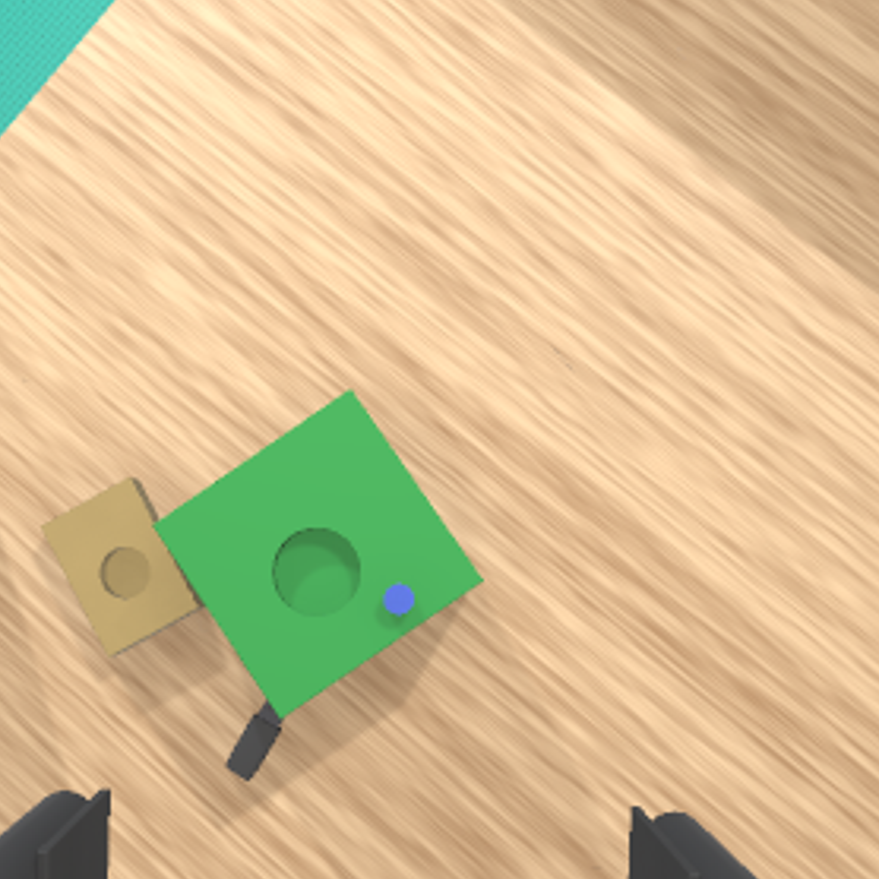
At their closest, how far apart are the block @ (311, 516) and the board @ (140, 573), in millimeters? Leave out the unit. 10
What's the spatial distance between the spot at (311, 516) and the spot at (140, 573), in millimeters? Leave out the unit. 109
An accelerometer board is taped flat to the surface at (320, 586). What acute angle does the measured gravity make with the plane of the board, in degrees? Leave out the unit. 90
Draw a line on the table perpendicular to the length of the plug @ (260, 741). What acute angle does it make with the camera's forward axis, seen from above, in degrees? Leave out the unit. 60
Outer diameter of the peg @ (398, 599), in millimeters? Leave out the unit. 13
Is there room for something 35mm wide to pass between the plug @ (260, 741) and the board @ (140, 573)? yep
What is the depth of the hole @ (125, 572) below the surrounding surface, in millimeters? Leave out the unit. 7
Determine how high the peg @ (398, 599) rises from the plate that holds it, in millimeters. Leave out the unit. 6
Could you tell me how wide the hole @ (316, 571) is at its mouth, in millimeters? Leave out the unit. 39
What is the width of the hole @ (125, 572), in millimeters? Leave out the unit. 26
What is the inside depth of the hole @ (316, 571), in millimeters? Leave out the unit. 7
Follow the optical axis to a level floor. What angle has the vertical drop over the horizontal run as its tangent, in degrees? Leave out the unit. 81
